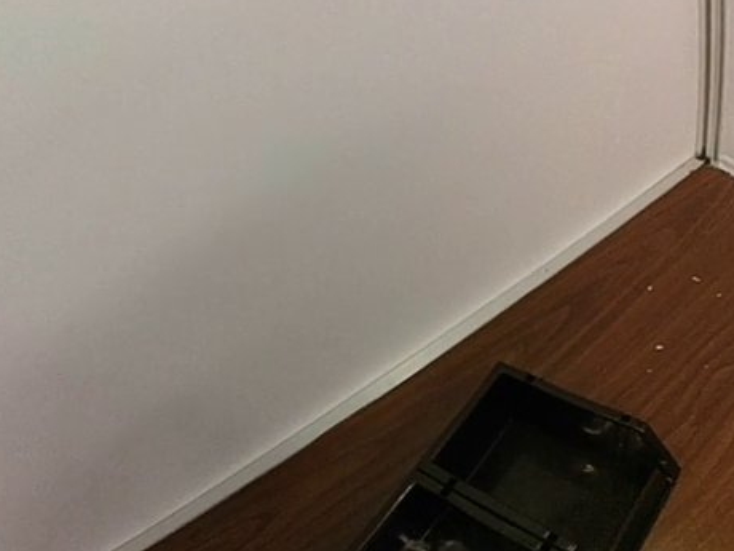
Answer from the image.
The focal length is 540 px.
Q: How far does the point at (190, 118) lie from the point of view of this shot? Tell me briefly.
A: It's roughly 37.7 cm from the lens.
Q: Of the point at (0, 432) and the point at (21, 99), which has the smaller depth? Tell me briefly.
A: I'd say the point at (21, 99).
Q: Less than 30 cm between the lens and the point at (185, 441)?
A: nope
Q: Taking depth into account, what's the distance between the point at (190, 118) and the point at (21, 99)? Tell me briefly.
A: The distance is about 12.8 cm.
Q: Check whether the distance from the camera to the point at (367, 112) exceeds 20 cm.
A: yep
